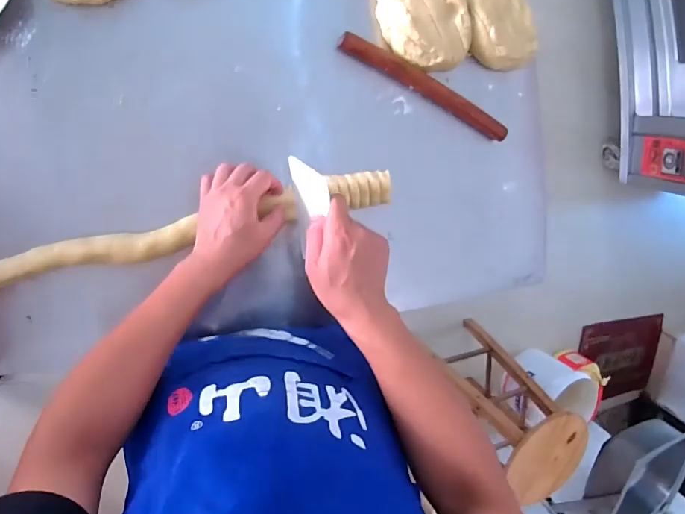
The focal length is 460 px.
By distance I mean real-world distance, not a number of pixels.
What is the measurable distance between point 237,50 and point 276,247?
31.3 centimetres

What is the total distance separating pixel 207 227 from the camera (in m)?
0.507

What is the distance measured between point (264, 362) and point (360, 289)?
0.413 feet

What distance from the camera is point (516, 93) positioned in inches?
26.14

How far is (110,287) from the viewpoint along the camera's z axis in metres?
0.549

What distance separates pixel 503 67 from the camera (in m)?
0.631

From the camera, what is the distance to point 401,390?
0.463 m

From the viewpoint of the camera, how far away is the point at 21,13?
45.4cm

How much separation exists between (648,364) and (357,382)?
2.339 m

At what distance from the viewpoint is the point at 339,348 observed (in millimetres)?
554

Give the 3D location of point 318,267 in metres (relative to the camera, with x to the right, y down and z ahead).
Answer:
(-0.025, 0.011, 0.486)

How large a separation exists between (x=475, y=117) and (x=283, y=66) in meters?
0.274

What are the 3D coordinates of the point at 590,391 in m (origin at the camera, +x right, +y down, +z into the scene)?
(1.031, 0.511, 1.623)

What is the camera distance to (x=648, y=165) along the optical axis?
1412 millimetres

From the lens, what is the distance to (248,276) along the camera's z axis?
0.697m

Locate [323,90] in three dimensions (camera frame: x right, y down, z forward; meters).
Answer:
(-0.020, -0.222, 0.587)

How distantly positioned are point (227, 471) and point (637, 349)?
229.4 cm
